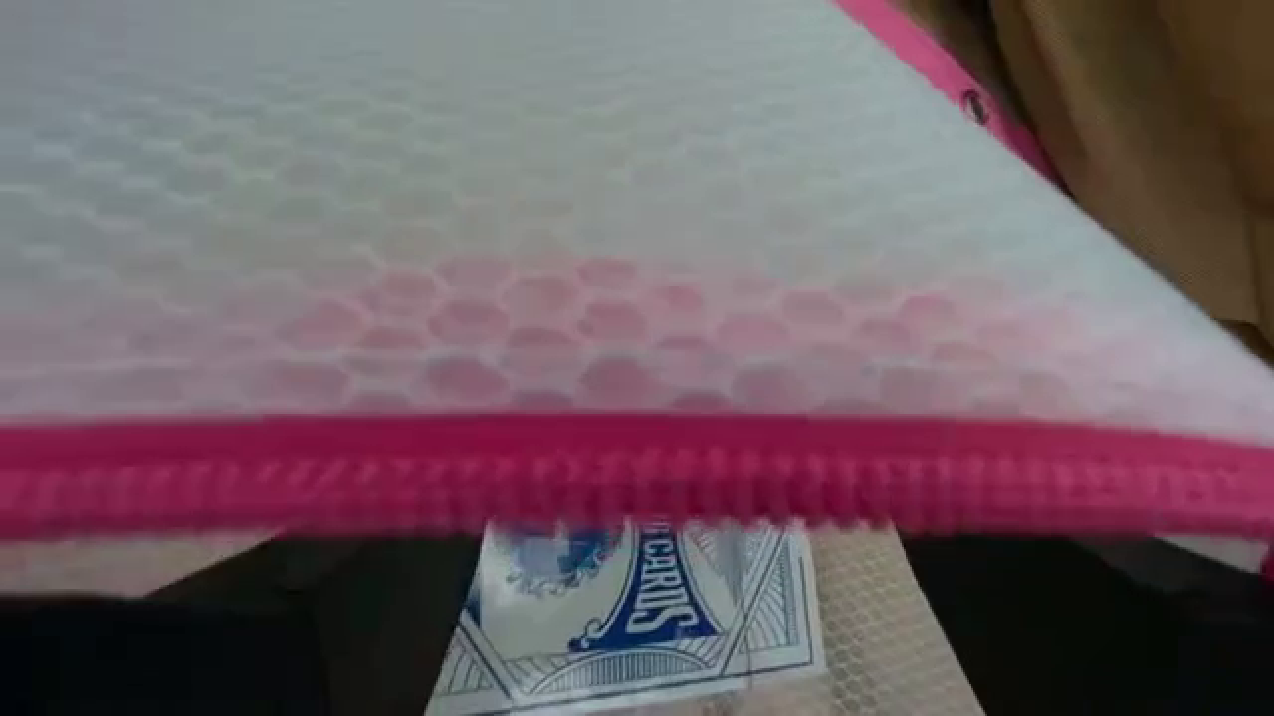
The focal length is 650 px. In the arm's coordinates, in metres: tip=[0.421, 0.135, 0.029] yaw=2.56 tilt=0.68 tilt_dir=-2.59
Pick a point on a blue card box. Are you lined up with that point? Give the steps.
Blue card box: at (637, 605)
Where the gripper would land if lowered straight down: (614, 478)
Gap right in the image ≈ 0.006 m
Gap up in the image ≈ -0.027 m
Image right, in the arm's axes = (cos(yaw), sin(yaw)) = (cos(2.56), sin(2.56)) = (-0.836, 0.549)
Image up, in the arm's axes = (-sin(yaw), cos(yaw)) = (-0.549, -0.836)
Move = gap right × image right + gap up × image up = 0.006 × (-0.836, 0.549) + (-0.027) × (-0.549, -0.836) = (0.010, 0.026) m
Target = tip + move = (0.421, 0.135) + (0.010, 0.026) = (0.431, 0.161) m
Distance to move = √(0.010² + 0.026²) = 0.028 m
Lined up (within 0.02 m)? 0.028 ≥ 0.02, so no
